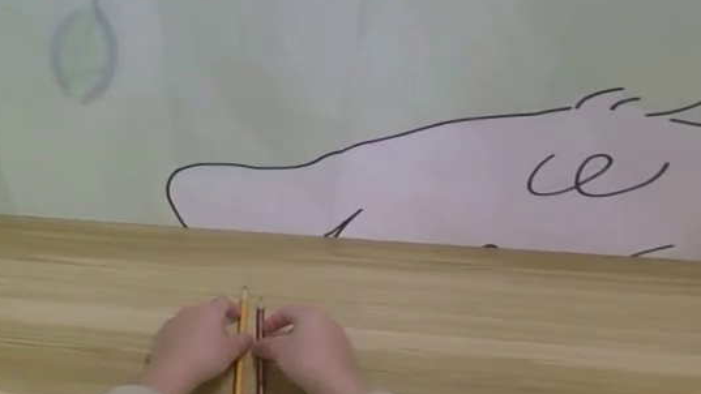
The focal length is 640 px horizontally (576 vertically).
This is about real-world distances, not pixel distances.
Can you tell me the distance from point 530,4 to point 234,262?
0.37 metres

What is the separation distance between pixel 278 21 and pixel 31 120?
27.0cm

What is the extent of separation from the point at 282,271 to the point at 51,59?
326 millimetres

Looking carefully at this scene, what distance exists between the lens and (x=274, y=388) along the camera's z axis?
1.795ft

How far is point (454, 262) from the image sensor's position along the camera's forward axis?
0.70 metres

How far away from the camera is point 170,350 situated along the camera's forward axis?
473mm

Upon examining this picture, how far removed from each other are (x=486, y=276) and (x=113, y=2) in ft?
1.52

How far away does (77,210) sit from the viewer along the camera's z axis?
665 mm

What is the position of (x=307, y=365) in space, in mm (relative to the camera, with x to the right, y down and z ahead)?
(-33, 141, 490)

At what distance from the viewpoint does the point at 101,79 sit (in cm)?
56.5

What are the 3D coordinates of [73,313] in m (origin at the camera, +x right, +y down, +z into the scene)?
(-0.260, 0.124, 0.567)

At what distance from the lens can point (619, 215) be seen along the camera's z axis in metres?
0.71

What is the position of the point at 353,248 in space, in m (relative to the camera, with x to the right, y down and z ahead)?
(0.001, 0.061, 0.705)

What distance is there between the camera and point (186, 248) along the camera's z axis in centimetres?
66.2

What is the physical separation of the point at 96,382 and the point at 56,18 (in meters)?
0.36

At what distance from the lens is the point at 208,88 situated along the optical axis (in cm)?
57.7

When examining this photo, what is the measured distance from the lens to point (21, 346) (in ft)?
1.75
